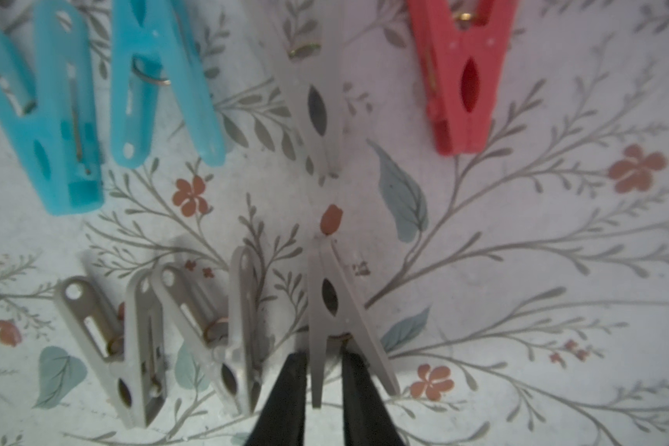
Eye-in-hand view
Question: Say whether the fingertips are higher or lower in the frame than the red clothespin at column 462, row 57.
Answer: lower

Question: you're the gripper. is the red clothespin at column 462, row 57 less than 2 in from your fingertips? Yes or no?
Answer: no

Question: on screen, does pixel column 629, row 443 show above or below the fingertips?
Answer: below

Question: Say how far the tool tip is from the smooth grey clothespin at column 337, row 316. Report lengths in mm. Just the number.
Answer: 27

